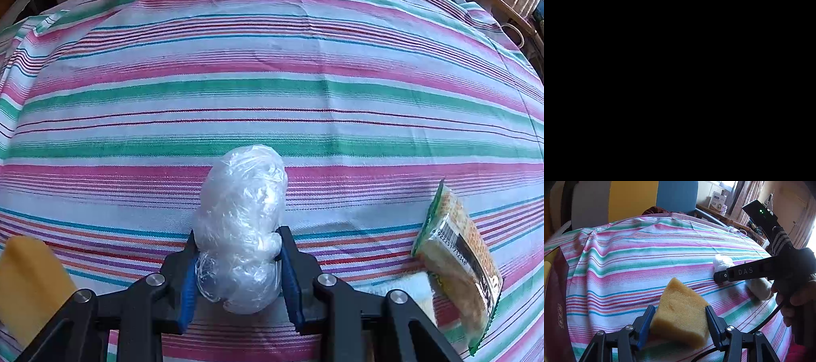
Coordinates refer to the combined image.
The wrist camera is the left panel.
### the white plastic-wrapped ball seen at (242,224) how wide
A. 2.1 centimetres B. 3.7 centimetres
B

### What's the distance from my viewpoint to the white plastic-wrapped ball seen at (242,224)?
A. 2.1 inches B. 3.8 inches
B

